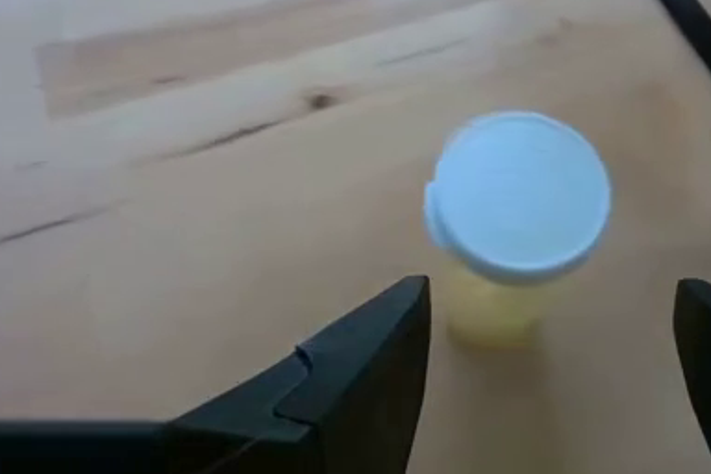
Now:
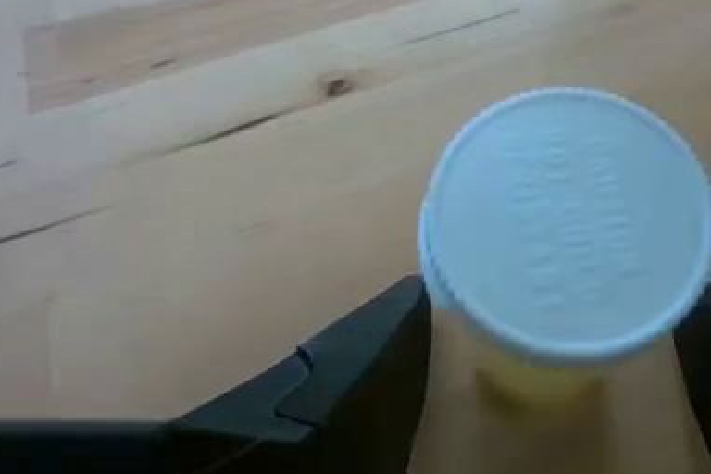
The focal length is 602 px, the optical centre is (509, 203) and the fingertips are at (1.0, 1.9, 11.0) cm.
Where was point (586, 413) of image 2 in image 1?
[527, 350]
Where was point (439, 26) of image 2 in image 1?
[403, 52]
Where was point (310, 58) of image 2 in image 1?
[295, 77]
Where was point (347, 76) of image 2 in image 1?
[327, 93]
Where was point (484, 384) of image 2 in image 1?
[450, 333]
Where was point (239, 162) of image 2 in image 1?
[240, 163]
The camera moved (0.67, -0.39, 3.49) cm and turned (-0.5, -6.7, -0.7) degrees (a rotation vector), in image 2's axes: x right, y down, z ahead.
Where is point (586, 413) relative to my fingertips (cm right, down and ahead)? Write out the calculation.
In image 1: (527, 350)
Lens distortion: small
With the camera's turn undone = (527, 350) rotated by (0.5, 6.7, 0.7) degrees = (596, 347)
Shift in y = 347 - 413 = -66 px
Pixels from centre = 347 - 203 = 144 px
Depth = (focal length * move down - pixels from centre * move ahead) / shift = (602 * (-0.39) - 144 * 3.49) / (-66) = (-234.78 - 502.56) / (-66) = -737.34 / (-66) = 11.2 cm
Right of the camera = (x - centre x) * depth / focal length = (586 - 509) * 11.2 / 602 = 1.4 cm
Down from the camera = (y - centre y) * depth / focal length = (413 - 203) * 11.2 / 602 = 3.9 cm
Offset = (right, down, depth) - fingertips = (1.4, 3.9, 11.2) - (1.0, 1.9, 11.0) = (0.4, 2.0, 0.2) cm
Would closing now pinch that exact spot? no
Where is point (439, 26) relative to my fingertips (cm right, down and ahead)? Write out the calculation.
In image 1: (403, 52)
Lens distortion: small
With the camera's turn undone = (403, 52) rotated by (0.5, 6.7, 0.7) degrees = (476, 48)
Shift in x = 476 - 439 = 37 px
Pixels from centre = 476 - 509 = -33 px
Depth = (focal length * move right - pixels from centre * move ahead) / shift = (602 * 0.67 - (-33) * 3.49) / 37 = (403.34 - (-115.17)) / 37 = 518.51 / 37 = 14.0 cm
Right of the camera = (x - centre x) * depth / focal length = (439 - 509) * 14.0 / 602 = -1.6 cm
Down from the camera = (y - centre y) * depth / focal length = (26 - 203) * 14.0 / 602 = -4.1 cm
Offset = (right, down, depth) - fingertips = (-1.6, -4.1, 14.0) - (1.0, 1.9, 11.0) = (-2.6, -6.0, 3.0) cm
Would closing now pinch that exact spot? no
